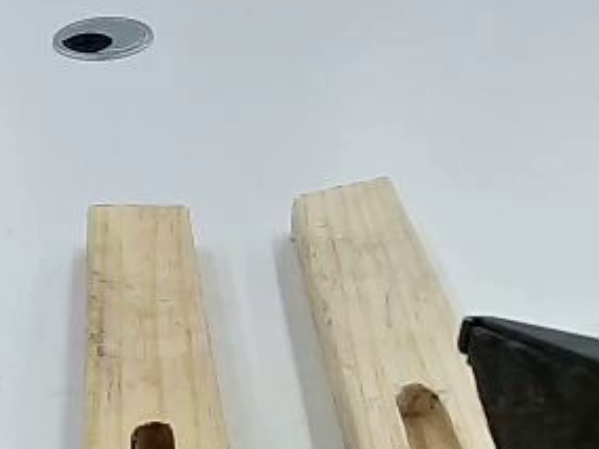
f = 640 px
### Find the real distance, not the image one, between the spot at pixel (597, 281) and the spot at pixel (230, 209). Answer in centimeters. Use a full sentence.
From the spot at pixel (597, 281) to the spot at pixel (230, 209) it is 13.3 cm.

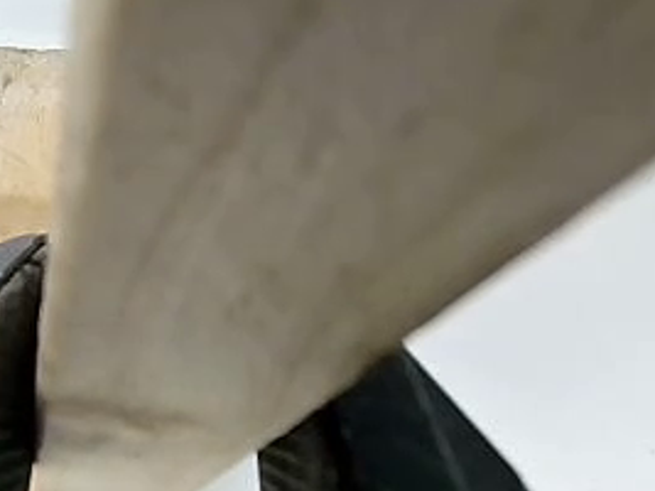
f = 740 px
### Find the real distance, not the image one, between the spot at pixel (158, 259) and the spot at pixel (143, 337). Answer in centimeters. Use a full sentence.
From the spot at pixel (158, 259) to the spot at pixel (143, 337) it is 1.0 cm.

